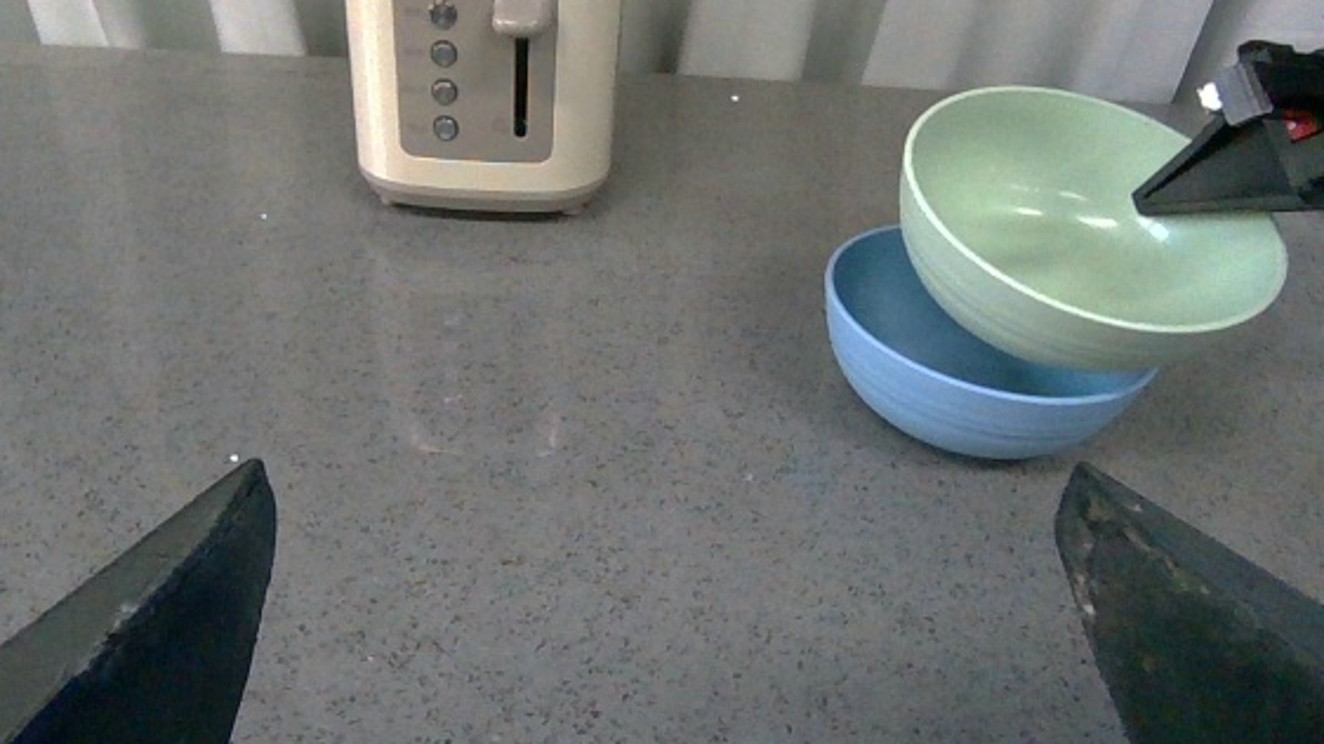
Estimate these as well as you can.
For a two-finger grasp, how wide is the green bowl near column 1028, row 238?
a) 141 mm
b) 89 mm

a)

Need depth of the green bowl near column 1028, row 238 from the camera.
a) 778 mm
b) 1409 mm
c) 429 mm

c)

